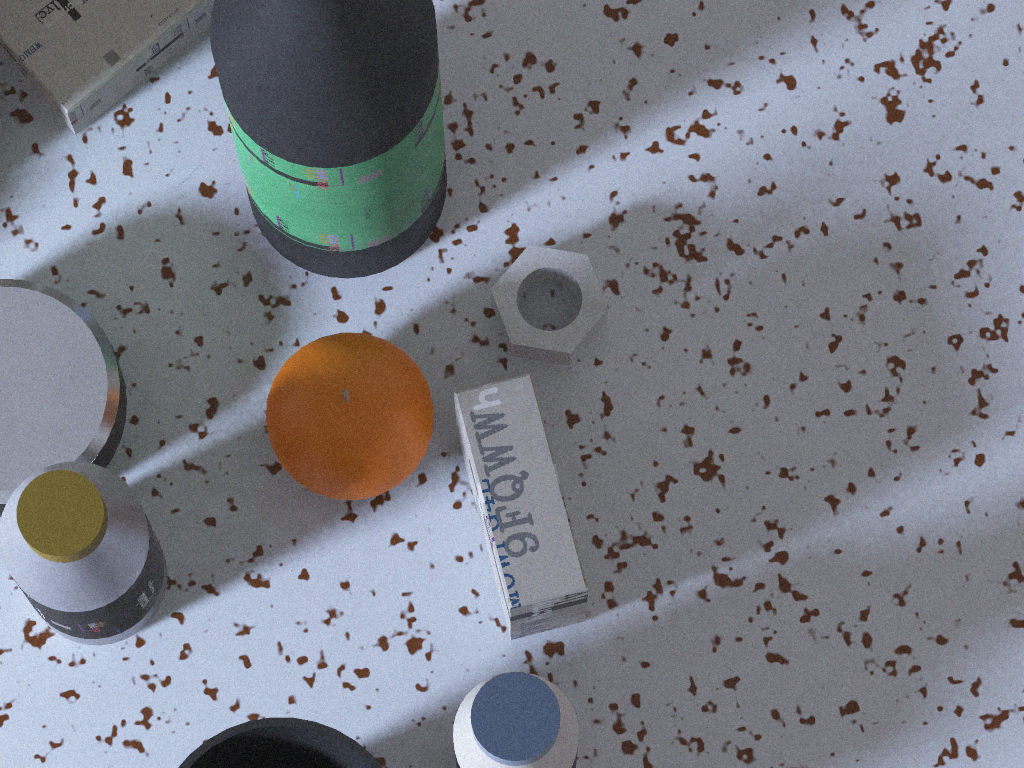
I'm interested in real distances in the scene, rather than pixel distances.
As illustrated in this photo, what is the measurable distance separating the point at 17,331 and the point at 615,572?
238 millimetres

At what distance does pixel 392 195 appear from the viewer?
4.598 ft

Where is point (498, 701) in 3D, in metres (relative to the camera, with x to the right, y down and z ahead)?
(-0.004, 0.106, 1.316)

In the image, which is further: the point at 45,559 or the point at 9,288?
the point at 9,288

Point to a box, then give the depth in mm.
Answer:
[521,506], 1402 mm

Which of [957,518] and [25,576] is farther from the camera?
[957,518]

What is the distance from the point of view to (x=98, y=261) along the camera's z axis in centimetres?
149.4

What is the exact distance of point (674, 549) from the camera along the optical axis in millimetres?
1468

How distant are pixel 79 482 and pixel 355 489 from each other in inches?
4.94

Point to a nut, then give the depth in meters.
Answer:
(559,271), 1.476 meters

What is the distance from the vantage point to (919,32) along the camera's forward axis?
4.965 feet

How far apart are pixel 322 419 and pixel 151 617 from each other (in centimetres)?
10.5

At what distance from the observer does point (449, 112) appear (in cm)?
150.7

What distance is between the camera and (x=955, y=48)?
1.51 meters

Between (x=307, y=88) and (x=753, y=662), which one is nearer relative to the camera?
(x=307, y=88)

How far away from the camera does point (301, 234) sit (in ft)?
4.73

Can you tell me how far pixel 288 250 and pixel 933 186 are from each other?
24.6cm

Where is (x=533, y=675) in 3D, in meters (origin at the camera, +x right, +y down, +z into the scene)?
(0.007, 0.100, 1.358)

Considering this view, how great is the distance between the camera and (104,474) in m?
1.38
